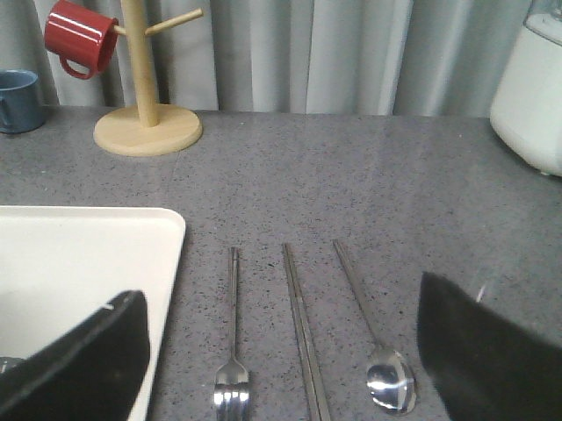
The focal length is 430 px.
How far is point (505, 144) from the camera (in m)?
0.651
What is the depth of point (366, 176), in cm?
55.8
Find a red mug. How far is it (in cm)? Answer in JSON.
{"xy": [82, 37], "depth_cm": 51.9}
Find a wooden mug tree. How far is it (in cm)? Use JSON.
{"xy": [145, 105], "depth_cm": 60.1}
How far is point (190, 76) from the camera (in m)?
0.673
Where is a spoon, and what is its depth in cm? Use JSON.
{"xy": [378, 352], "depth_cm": 34.4}
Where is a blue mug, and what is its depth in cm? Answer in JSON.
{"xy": [19, 98], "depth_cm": 58.5}
